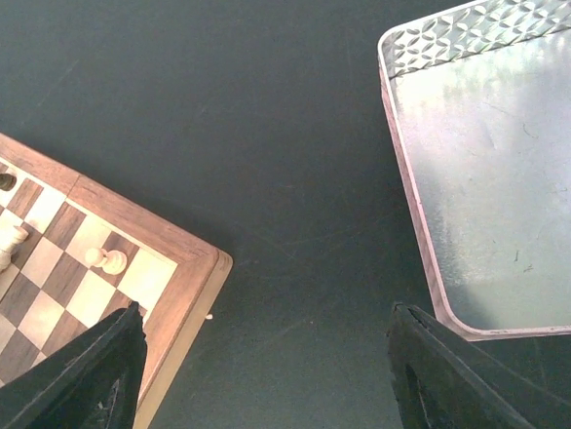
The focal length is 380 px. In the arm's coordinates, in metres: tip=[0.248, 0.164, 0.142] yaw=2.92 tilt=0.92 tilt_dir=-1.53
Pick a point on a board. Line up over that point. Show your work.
Board: pixel (48, 297)
Spot straight below the gripper: (344, 349)
Error right in the picture ≈ -0.199 m
Error up in the picture ≈ 0.035 m
Picture right, in the arm's axes = (cos(yaw), sin(yaw)) = (cos(2.92), sin(2.92)) = (-0.976, 0.220)
Picture up, in the arm's axes = (-sin(yaw), cos(yaw)) = (-0.220, -0.976)
Move = error right · picture right + error up · picture up = -0.199 · (-0.976, 0.220) + 0.035 · (-0.220, -0.976) = (0.187, -0.078) m
Target = tip + move = (0.248, 0.164) + (0.187, -0.078) = (0.435, 0.086) m
Length of the move = √(0.187² + (-0.078)²) = 0.203 m
Lined up before the move (within 0.02 m)? 0.203 ≥ 0.02, so no
